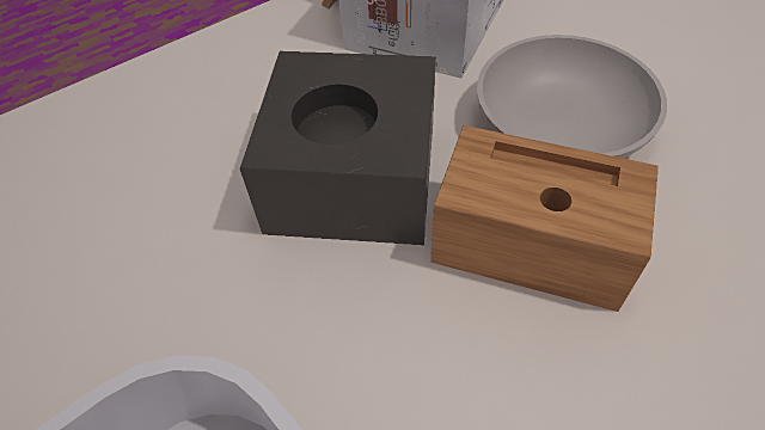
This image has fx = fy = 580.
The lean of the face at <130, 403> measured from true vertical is 0 deg.
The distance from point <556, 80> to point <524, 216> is 14.4 cm.
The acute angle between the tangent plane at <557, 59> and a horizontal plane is 53 deg.
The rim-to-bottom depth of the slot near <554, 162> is 0.5 cm.
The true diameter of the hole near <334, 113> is 4.1 cm.
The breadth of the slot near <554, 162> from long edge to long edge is 1.1 cm.
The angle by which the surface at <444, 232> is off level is 90 deg.
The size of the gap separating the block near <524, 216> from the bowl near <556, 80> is 1.1 cm.
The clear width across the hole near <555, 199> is 1.3 cm.
